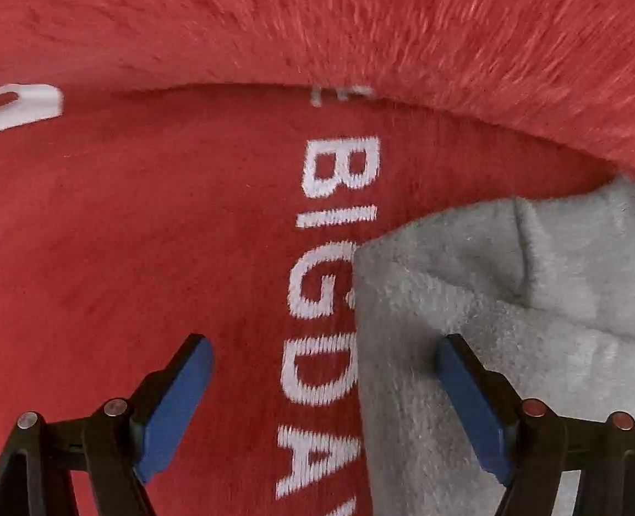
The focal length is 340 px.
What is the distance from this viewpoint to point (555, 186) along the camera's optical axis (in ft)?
0.480

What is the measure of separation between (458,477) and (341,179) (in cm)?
13.4

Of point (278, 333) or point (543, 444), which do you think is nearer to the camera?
point (543, 444)

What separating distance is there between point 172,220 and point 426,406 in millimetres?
133

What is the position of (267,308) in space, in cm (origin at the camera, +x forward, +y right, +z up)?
(13.8, -2.1, -2.1)

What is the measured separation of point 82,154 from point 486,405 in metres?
0.215

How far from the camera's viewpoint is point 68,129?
0.161m

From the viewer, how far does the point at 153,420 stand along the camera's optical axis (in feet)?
0.232

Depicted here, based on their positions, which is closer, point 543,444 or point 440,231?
point 543,444

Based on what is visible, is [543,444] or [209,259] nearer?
[543,444]

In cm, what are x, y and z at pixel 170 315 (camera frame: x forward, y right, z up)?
(13.9, -6.5, -2.6)

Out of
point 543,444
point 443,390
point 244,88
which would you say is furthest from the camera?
point 244,88

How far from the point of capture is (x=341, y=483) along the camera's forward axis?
12.1cm

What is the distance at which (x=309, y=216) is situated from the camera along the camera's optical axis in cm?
14.5

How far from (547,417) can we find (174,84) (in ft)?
0.678

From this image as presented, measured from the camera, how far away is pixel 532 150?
5.85 inches

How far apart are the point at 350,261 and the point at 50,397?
0.182 meters

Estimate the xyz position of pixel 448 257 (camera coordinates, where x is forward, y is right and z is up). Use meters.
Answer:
(0.130, 0.053, 0.000)

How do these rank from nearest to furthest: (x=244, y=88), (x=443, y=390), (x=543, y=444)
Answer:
(x=543, y=444) < (x=443, y=390) < (x=244, y=88)

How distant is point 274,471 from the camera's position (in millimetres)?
124

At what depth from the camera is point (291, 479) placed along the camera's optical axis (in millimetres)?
123

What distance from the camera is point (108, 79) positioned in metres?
0.138

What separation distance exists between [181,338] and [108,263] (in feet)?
0.176
